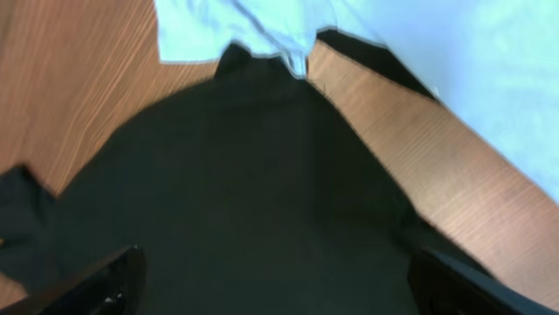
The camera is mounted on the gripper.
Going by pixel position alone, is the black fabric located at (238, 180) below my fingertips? no
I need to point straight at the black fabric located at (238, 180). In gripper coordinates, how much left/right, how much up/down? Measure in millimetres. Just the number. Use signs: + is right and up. (-49, -98)
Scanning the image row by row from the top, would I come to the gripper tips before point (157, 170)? no
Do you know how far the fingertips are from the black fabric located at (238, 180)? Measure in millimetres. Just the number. 254
